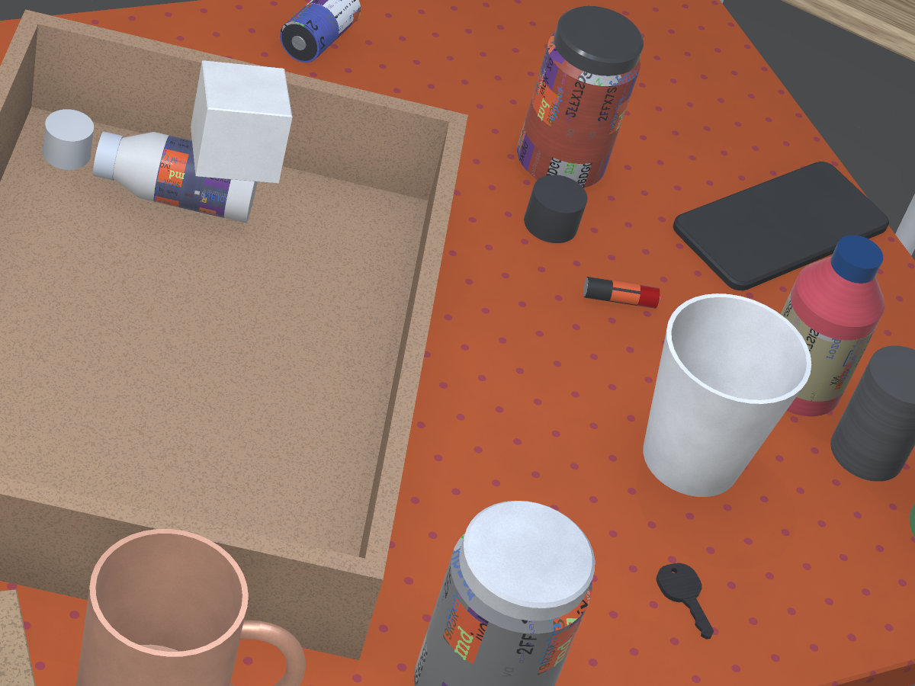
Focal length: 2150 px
A straight line from the cylinder seen at (68, 139) to the cup seen at (731, 361) would be 1.5 ft long.
The cup seen at (731, 361) is at a depth of 4.4 ft.
The depth of the jar seen at (581, 95) is 4.8 ft.
The straight-line distance between the jar seen at (581, 95) and pixel (200, 219) is 0.9 ft.
In camera coordinates, the cylinder seen at (68, 139) has a depth of 4.6 ft.
Of pixel (508, 526) and pixel (200, 219), the more distant from the viewpoint is pixel (200, 219).
